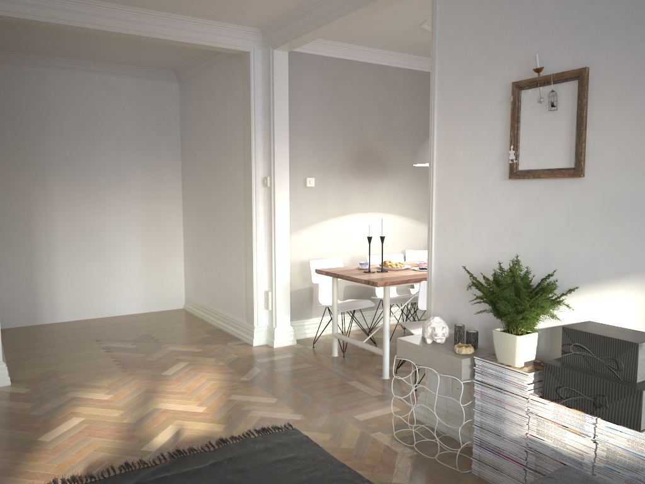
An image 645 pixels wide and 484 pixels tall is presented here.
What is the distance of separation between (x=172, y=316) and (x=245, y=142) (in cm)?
237

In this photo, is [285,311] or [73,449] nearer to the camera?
[73,449]

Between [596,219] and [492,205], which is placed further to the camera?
[492,205]

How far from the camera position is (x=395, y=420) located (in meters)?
3.41

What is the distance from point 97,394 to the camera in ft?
12.6

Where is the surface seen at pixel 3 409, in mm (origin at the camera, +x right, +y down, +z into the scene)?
(-2053, 1019, 3593)

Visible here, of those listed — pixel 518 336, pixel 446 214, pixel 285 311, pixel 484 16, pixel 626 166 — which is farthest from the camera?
pixel 285 311

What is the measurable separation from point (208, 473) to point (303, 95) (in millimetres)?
3536

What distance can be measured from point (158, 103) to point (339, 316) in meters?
3.24

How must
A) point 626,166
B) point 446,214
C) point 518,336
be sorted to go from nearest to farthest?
point 626,166, point 518,336, point 446,214

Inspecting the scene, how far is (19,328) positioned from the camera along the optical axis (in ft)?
18.9

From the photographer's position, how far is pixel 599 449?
218 cm

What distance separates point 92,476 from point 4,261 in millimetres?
3828

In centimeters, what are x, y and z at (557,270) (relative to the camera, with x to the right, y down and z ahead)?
(109, 9, 258)

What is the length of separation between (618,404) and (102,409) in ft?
9.71

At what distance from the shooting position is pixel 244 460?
288 cm

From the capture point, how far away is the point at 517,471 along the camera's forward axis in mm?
2519

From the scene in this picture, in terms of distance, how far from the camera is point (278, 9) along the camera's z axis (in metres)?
4.30

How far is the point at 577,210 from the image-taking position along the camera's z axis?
2.48 m

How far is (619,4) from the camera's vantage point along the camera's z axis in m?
2.28

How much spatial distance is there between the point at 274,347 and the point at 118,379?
1.38 metres

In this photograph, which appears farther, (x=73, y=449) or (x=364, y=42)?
(x=364, y=42)

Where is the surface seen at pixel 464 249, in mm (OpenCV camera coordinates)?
(779, -9, 3064)
